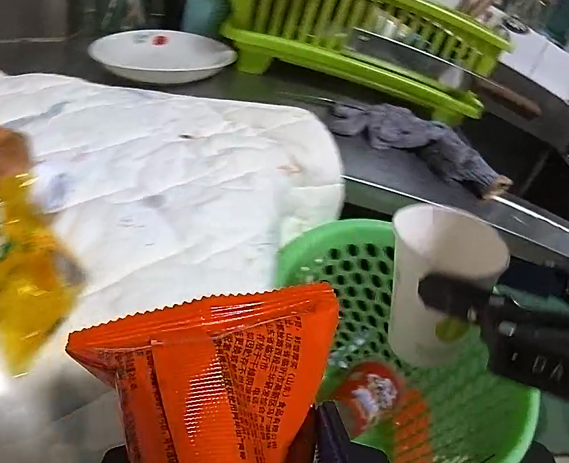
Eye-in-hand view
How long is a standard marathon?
About 42.2 km
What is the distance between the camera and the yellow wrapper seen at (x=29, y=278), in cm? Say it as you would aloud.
seventeen centimetres
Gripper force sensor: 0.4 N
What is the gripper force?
0.4 N
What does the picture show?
A gripper works at a cluttered kitchen counter with food packaging, a paper cup, a plastic basket, a plate and a dish rack.
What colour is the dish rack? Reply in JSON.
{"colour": "green"}
